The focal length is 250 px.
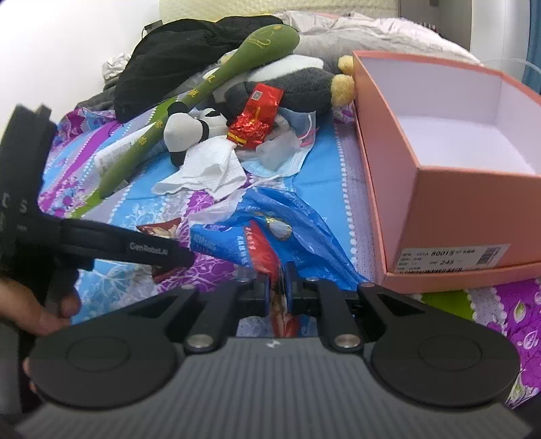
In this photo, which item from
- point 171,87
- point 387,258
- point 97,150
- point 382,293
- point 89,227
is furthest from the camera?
point 171,87

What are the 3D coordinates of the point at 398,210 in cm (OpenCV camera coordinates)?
(7.3, 0.1, 13.6)

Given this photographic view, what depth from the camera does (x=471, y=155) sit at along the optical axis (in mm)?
287

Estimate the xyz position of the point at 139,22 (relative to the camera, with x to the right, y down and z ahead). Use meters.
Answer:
(-1.141, -1.566, 1.440)

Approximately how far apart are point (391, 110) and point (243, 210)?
11.9 cm

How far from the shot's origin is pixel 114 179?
351 millimetres

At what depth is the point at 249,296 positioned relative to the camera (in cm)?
9.2

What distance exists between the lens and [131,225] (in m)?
0.29

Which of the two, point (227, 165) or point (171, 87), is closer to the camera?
point (227, 165)

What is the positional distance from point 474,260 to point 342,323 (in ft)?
0.47

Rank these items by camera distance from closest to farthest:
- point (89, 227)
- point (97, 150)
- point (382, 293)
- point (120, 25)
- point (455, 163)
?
point (382, 293), point (89, 227), point (455, 163), point (97, 150), point (120, 25)

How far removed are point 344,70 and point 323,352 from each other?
1.409ft

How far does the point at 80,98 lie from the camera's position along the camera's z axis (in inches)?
48.34

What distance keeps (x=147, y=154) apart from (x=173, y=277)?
9.97 inches

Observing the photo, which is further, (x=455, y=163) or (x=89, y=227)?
(x=455, y=163)

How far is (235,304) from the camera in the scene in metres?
0.08

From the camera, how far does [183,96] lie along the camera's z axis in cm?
57.8

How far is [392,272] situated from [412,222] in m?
0.05

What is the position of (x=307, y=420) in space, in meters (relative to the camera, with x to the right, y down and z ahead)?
(0.006, 0.038, 0.033)

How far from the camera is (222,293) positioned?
0.09 m

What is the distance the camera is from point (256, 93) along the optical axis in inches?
13.83

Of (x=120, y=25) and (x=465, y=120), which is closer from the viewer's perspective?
(x=465, y=120)

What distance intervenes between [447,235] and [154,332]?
0.15 meters
